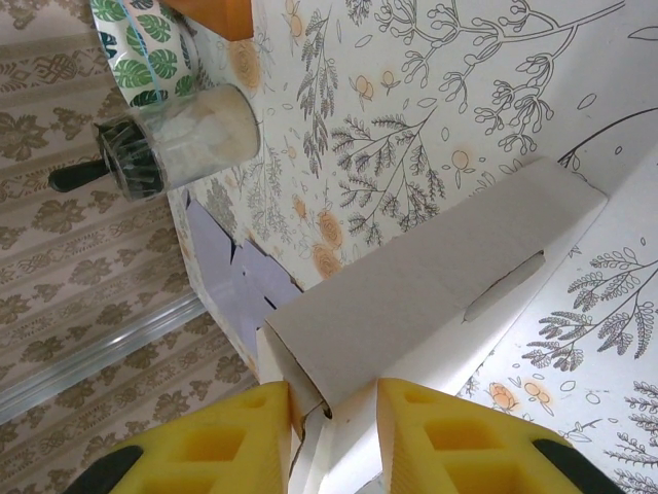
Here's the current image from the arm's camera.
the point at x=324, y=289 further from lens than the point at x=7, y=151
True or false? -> false
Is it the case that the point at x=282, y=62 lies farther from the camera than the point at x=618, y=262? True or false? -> true
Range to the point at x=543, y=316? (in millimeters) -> roughly 189 mm
